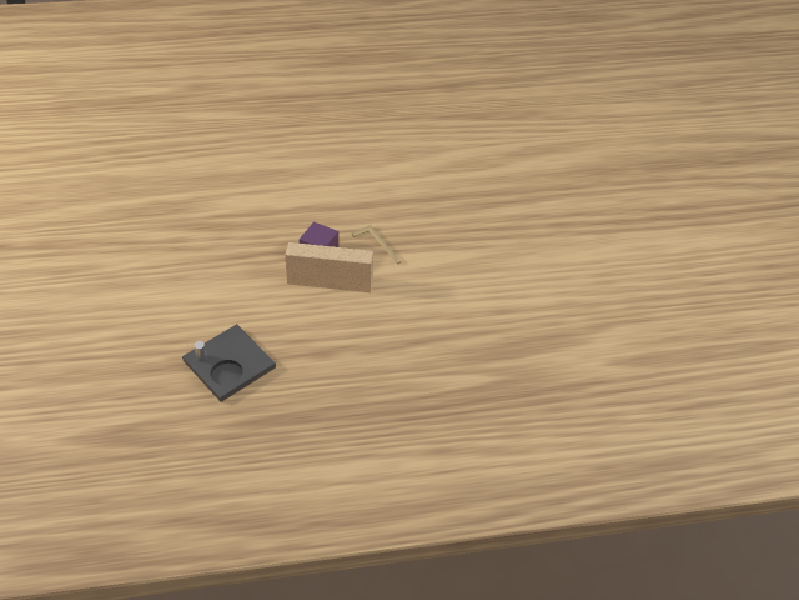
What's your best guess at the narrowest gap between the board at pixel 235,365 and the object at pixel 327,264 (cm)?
~9.1 cm
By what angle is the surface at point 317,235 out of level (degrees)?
~0°
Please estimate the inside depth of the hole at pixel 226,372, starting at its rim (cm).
~0.6 cm
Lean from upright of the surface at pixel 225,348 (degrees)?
~90°
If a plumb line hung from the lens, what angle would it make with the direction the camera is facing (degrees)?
~42°
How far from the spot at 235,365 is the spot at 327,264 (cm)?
~16.6 cm
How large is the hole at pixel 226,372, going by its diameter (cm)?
~3.7 cm
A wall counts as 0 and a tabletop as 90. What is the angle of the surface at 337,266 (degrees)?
~1°
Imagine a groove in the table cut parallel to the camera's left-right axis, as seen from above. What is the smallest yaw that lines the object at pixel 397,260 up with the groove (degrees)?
~58°
